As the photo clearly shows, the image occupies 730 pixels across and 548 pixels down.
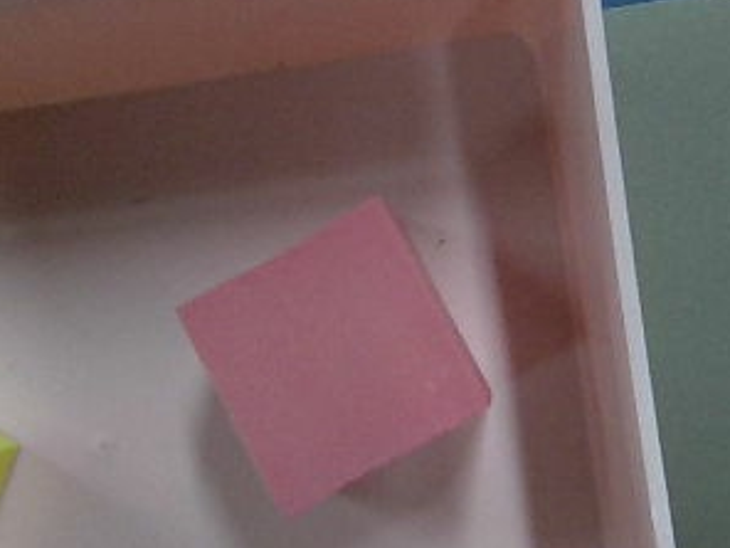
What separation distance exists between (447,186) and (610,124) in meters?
0.109

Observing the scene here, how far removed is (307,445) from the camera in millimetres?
298

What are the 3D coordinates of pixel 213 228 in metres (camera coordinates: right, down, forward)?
(-0.048, -0.014, 0.363)

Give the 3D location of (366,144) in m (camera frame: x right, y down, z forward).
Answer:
(0.001, -0.041, 0.357)

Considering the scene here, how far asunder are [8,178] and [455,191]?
0.143 meters

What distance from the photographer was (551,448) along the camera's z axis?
348mm

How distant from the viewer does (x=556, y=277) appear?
34.8cm

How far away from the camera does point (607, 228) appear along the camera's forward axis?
25.3cm

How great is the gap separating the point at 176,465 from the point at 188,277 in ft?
0.193

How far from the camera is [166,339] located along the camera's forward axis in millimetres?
364

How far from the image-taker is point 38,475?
369 millimetres

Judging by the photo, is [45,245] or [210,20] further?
[45,245]

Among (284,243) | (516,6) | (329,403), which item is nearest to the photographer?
(329,403)

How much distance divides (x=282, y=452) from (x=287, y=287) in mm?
43

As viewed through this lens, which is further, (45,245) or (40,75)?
(45,245)

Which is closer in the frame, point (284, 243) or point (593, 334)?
point (593, 334)

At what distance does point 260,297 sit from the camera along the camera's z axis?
0.987ft

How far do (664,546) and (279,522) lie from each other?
5.75 inches

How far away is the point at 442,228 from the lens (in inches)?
13.92

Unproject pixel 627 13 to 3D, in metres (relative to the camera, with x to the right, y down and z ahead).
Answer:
(0.082, -0.081, 0.349)

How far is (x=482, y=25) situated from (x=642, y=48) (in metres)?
0.051

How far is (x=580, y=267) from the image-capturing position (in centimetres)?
32.1

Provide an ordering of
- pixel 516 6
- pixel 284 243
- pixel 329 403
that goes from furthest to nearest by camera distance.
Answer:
pixel 284 243 > pixel 516 6 > pixel 329 403
